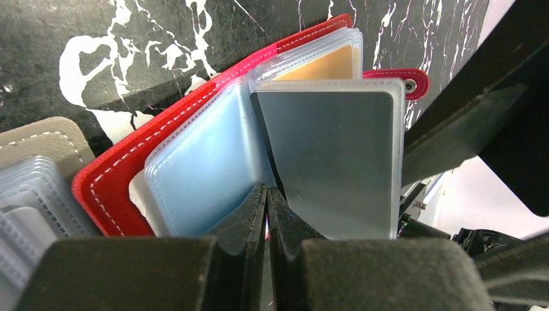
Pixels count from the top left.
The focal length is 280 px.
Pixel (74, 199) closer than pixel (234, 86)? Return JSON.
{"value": true}
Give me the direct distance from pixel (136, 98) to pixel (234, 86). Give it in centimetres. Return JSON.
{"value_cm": 3.5}
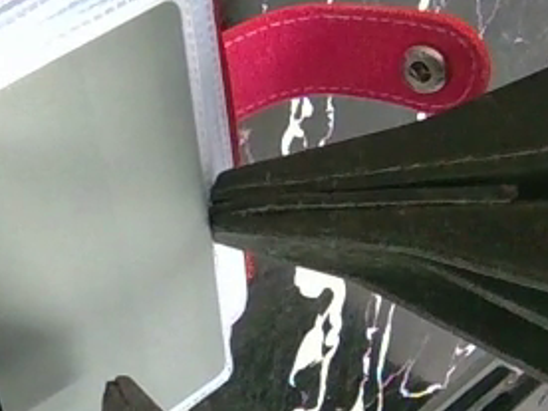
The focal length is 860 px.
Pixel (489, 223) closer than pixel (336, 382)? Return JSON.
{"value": true}
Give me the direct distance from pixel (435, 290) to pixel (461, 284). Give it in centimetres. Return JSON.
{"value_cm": 1.0}
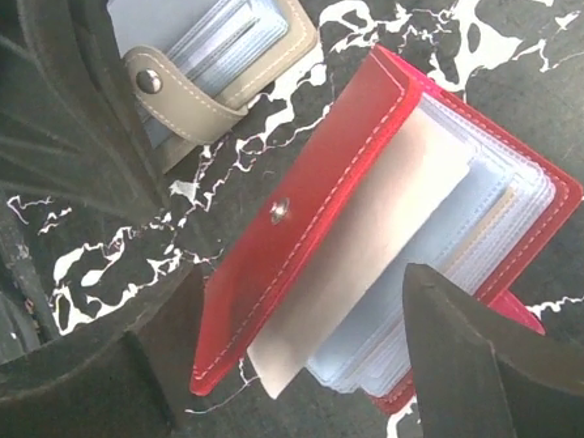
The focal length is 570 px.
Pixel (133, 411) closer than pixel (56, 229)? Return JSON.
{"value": true}
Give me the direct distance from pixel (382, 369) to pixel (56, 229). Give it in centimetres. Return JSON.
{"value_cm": 18.8}
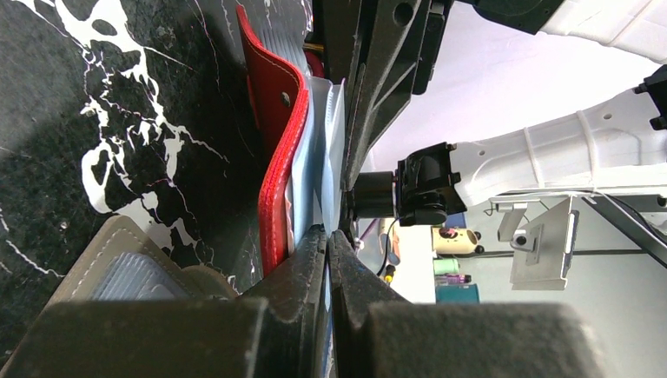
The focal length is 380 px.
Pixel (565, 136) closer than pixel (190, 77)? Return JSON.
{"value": false}
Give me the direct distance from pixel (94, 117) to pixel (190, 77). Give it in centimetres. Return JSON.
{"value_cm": 6.0}
